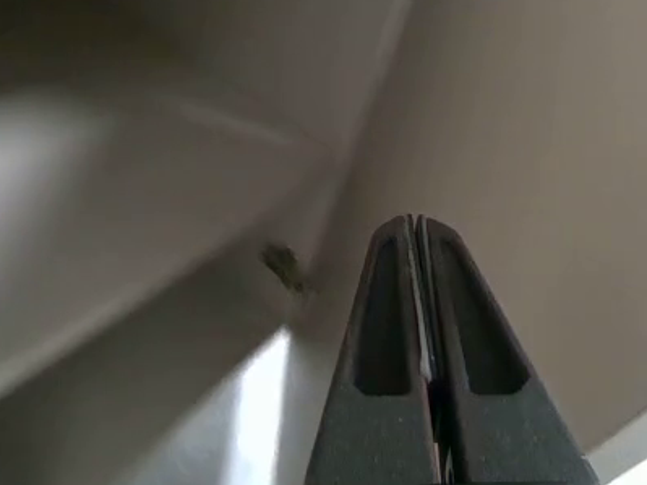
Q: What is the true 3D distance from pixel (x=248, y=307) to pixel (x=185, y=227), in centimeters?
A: 30 centimeters
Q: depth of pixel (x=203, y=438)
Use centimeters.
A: 70 centimeters
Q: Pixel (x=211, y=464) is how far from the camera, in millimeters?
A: 691 millimeters
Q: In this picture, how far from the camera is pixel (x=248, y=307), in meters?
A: 0.69 meters
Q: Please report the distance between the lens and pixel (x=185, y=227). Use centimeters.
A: 40 centimeters
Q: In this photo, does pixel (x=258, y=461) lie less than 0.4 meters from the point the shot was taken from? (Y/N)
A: N
